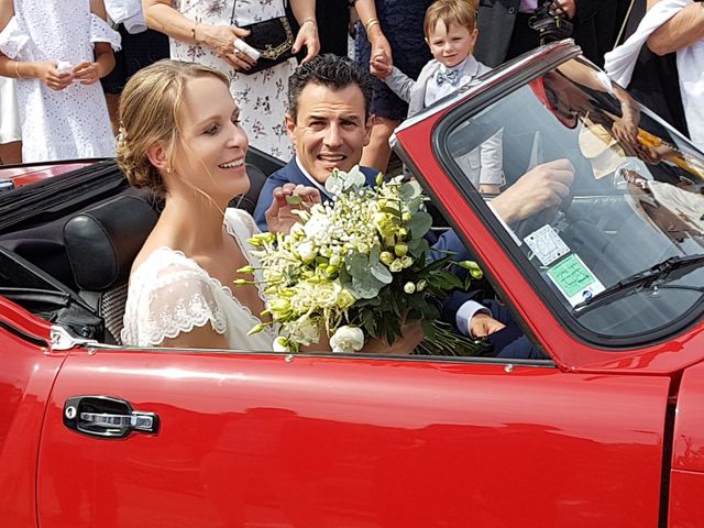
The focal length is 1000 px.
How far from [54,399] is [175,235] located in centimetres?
71

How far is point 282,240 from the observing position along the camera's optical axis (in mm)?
2537

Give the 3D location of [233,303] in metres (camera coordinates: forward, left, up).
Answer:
(2.72, 0.32, -0.11)

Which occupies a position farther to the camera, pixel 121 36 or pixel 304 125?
pixel 121 36

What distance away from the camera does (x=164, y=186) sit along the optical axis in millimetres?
2914

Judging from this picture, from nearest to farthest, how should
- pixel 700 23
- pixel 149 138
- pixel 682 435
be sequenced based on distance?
pixel 682 435, pixel 149 138, pixel 700 23

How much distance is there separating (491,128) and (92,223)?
46.6 inches

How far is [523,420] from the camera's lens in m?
1.84

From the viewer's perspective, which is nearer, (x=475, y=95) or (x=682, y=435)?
(x=682, y=435)

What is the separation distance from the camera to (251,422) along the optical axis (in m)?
2.00

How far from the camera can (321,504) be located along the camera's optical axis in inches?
75.7

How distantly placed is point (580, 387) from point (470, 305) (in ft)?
3.56

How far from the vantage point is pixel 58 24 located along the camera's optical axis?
5.02 meters

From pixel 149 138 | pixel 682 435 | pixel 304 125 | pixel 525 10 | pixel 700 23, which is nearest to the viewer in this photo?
pixel 682 435

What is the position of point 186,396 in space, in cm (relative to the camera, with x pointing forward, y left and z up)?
(208, 34, -27)

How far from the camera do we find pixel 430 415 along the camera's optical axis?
6.22ft

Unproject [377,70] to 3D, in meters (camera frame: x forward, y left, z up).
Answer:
(5.06, -0.13, 0.97)

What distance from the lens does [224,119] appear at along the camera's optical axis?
2.83m

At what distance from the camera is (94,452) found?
2127 mm

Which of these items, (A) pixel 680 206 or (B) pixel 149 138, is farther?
(B) pixel 149 138

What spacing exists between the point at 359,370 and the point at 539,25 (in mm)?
2445

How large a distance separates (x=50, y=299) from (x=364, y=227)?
862mm

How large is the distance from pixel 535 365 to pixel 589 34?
3693 mm
